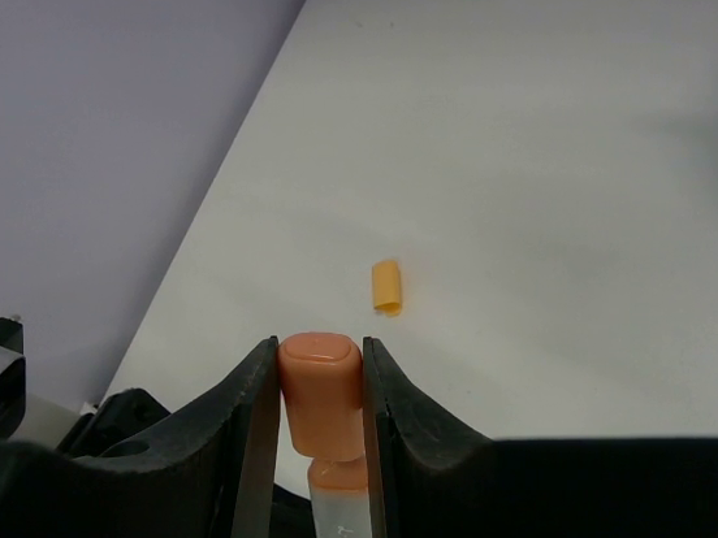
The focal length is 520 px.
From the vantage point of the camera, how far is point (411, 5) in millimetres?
563

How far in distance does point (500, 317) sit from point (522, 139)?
0.149 metres

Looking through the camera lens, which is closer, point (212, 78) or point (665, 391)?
point (665, 391)

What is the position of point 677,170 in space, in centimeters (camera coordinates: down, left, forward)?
(-6.3, -20.5, 33.9)

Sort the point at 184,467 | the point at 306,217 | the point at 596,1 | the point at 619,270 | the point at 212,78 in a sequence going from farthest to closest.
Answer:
the point at 212,78 → the point at 306,217 → the point at 596,1 → the point at 619,270 → the point at 184,467

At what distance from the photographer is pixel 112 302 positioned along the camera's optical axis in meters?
0.635

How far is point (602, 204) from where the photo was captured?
1.177 feet

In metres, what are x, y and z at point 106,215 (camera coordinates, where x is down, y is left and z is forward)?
(-0.064, 0.302, 0.602)

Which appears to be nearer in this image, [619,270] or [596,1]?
[619,270]

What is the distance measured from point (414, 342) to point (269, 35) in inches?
19.48

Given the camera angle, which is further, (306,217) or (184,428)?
(306,217)

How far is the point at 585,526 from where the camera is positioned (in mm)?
31

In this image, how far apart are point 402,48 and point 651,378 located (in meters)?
0.401

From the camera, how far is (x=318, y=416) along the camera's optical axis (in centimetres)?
14.6

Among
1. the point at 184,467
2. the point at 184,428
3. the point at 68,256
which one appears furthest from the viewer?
the point at 68,256

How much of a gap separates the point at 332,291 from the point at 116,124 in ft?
1.100

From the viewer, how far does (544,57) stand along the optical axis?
435 mm

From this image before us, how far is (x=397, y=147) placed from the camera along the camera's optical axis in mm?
495

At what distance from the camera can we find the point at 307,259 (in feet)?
1.668

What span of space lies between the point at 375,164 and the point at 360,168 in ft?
0.054

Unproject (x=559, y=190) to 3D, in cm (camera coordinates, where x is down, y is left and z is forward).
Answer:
(-5.7, -14.6, 38.1)

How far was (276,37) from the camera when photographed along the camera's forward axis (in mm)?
698

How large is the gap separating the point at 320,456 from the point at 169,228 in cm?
57.0
